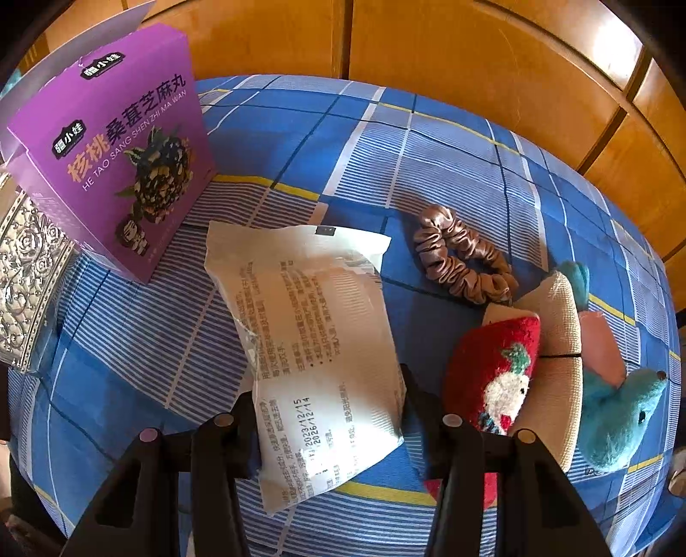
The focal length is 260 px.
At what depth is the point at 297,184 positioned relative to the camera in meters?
0.17

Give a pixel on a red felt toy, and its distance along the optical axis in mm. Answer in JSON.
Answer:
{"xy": [494, 372], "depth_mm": 97}

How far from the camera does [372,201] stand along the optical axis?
167mm

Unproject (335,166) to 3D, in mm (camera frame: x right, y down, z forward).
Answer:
(-1, -99, 179)

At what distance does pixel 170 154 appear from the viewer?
0.377 feet

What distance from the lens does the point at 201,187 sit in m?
0.16

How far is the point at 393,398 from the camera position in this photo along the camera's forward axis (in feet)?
0.31

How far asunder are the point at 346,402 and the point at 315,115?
244 millimetres

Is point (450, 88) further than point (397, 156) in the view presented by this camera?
Yes

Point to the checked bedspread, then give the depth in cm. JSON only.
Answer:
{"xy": [428, 150], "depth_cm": 19.5}

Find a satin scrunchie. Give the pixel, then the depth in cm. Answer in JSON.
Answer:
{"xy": [462, 256], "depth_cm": 15.2}

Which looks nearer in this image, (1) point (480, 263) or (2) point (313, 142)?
(1) point (480, 263)

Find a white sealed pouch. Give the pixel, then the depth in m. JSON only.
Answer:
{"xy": [314, 343], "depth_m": 0.093}

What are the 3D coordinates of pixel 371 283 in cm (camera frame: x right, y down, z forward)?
(1.4, -0.6, 10.9)

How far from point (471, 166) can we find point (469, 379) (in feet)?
0.62

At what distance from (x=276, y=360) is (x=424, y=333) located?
0.08 metres

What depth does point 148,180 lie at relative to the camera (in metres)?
0.11

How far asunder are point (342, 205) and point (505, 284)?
4.45 inches

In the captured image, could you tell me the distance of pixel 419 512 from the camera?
0.10m

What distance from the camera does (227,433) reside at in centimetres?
6.9
